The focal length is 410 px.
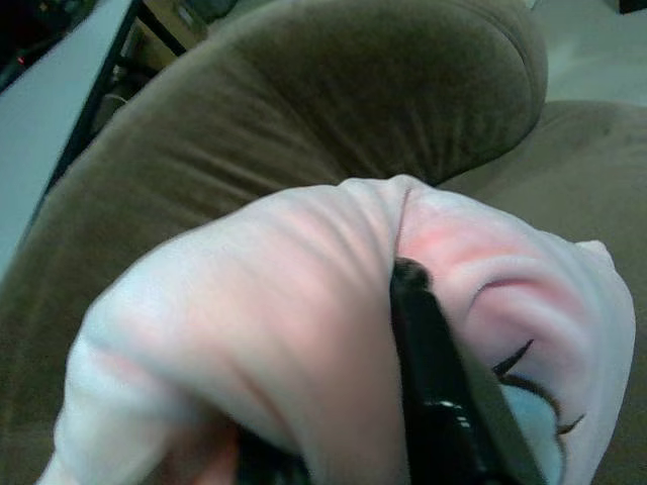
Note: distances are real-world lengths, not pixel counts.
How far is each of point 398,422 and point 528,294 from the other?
0.05 m

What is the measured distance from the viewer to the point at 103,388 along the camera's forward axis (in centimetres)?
6.4

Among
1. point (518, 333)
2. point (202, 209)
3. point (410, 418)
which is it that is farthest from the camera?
point (202, 209)

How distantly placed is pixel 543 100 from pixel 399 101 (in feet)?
0.60

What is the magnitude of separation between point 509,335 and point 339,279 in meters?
0.05

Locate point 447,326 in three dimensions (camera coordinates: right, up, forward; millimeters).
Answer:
(21, -14, 71)

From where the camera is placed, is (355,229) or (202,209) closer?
(355,229)

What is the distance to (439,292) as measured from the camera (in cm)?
9.1

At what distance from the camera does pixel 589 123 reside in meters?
0.53

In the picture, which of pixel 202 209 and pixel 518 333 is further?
pixel 202 209

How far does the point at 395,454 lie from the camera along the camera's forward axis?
0.06 meters

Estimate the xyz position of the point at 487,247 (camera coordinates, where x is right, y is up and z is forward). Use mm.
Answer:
(41, -1, 104)

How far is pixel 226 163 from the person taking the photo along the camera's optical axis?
1.596 feet

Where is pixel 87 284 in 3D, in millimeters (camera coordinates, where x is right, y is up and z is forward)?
(-243, -42, 415)

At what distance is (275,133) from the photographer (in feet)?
1.65

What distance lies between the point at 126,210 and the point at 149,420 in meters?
0.44

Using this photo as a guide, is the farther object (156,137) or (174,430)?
(156,137)

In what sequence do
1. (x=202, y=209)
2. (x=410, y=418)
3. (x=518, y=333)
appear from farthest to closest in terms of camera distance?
(x=202, y=209) → (x=518, y=333) → (x=410, y=418)

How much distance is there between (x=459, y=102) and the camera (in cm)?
49.8

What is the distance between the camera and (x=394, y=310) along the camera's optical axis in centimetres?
7.6

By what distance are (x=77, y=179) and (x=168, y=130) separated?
0.12 meters

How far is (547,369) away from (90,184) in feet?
1.64

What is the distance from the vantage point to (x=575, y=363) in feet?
0.30
